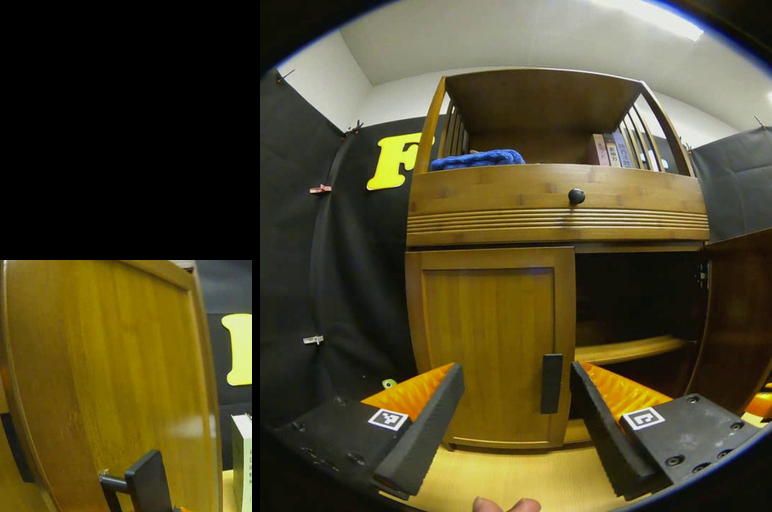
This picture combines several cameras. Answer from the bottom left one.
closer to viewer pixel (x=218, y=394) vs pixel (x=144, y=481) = pixel (x=144, y=481)
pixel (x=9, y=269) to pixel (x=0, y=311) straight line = 3 cm
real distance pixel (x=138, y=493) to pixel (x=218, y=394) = 89 cm
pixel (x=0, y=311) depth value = 10 cm
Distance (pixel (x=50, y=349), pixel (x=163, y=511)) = 12 cm
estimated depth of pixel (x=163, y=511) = 12 cm
